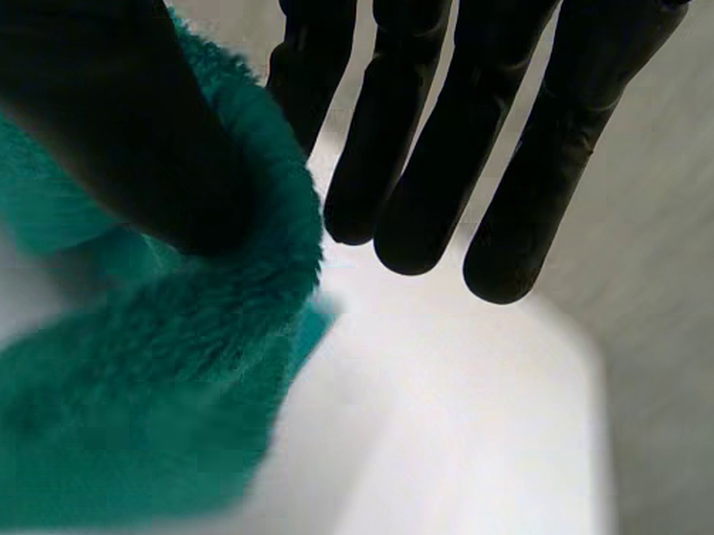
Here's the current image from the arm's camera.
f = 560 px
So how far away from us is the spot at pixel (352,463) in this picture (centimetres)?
about 30.0 centimetres
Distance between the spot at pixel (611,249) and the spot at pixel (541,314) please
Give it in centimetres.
about 14.7 centimetres
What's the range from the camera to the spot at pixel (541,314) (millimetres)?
about 599 millimetres
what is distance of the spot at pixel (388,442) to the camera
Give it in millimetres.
about 327 millimetres
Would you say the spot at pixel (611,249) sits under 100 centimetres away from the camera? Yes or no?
yes
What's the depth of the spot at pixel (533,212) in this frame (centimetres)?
about 11.8 centimetres
